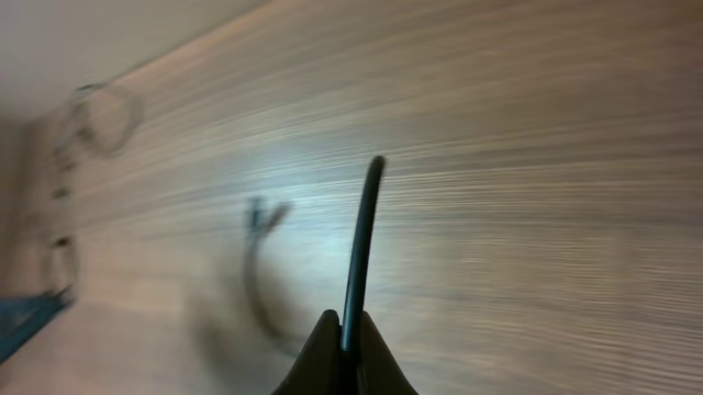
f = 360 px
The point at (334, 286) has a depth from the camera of 32.8 cm.
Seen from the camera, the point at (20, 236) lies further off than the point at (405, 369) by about 47.8 cm.
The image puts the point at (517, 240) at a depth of 25.3 cm.
